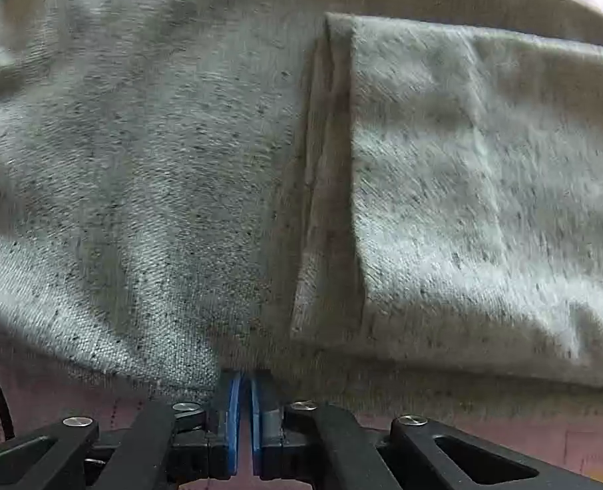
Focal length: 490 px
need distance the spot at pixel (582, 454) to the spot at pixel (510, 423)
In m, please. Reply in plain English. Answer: The spot at pixel (582, 454) and the spot at pixel (510, 423) are 0.04 m apart.
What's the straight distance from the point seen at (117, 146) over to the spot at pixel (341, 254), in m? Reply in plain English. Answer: The distance of the point seen at (117, 146) from the spot at pixel (341, 254) is about 0.09 m.
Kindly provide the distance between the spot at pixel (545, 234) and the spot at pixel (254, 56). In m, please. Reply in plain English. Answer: The segment joining the spot at pixel (545, 234) and the spot at pixel (254, 56) has a length of 0.13 m.
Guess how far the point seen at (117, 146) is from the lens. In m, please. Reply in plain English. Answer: In camera coordinates, the point seen at (117, 146) has a depth of 0.17 m.
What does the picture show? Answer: A black robot gripper with blue-edged fingertips is near speckled grey fabric, part of it folded, with a pink surface visible below.
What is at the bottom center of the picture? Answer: black gripper fingers
